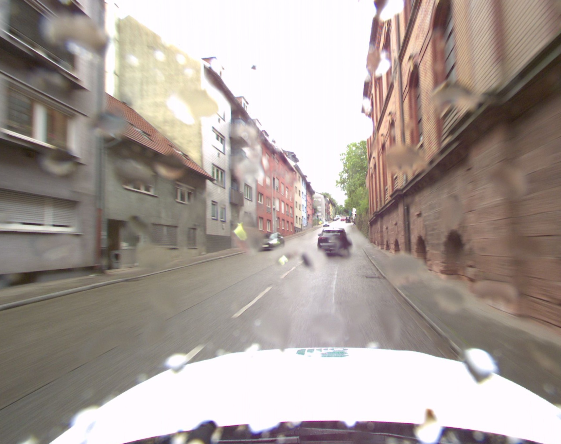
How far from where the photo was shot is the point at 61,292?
9.48m

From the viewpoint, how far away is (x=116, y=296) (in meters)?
8.61

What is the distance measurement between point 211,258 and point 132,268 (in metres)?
4.76

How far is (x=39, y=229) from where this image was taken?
37.4 feet

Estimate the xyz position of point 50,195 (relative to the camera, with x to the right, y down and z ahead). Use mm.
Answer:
(-7480, -837, 11494)

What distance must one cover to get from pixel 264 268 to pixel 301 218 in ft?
172

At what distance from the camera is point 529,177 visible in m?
4.16

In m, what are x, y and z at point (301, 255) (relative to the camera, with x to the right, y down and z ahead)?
(1.28, 1.84, 17.68)

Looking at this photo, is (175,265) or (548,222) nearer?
(548,222)

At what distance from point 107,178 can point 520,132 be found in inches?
563

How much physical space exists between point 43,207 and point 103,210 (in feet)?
7.05

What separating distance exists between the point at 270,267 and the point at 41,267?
24.4 feet

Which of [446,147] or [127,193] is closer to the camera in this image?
[446,147]

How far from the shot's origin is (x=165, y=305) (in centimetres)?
689

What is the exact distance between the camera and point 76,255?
40.4ft

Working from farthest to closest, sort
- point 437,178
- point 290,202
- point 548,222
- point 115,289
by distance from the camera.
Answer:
point 290,202, point 115,289, point 437,178, point 548,222

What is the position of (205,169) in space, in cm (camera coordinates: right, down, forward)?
(-507, -358, 2293)

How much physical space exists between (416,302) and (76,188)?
40.3 ft

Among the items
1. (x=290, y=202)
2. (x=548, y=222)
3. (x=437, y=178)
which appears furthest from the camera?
(x=290, y=202)

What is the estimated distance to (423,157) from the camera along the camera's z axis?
9.87 metres

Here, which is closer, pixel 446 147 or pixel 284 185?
pixel 446 147

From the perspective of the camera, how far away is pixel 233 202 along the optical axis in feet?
89.4

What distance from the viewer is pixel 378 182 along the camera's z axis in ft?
69.1
